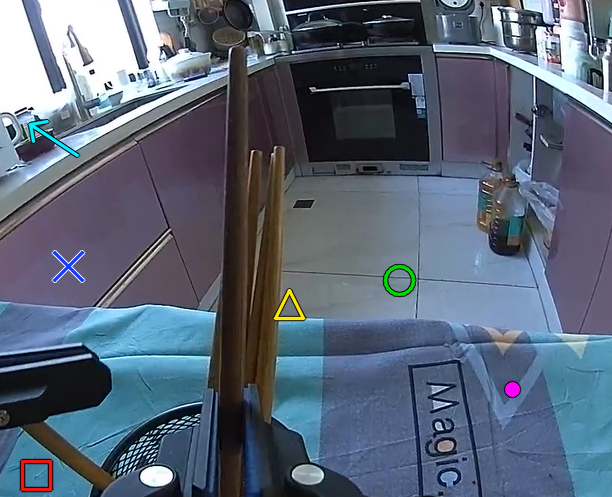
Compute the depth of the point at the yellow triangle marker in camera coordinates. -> 57.8 inches
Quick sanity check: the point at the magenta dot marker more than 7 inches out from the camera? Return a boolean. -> true
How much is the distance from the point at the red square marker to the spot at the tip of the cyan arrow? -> 55.1 inches
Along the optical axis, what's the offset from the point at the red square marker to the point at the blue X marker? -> 22.6 inches
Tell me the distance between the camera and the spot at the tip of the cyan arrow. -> 45.3 inches
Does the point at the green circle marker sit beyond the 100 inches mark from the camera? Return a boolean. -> false
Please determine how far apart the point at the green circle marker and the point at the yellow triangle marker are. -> 17.4 inches
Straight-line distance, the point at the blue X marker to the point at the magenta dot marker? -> 34.3 inches
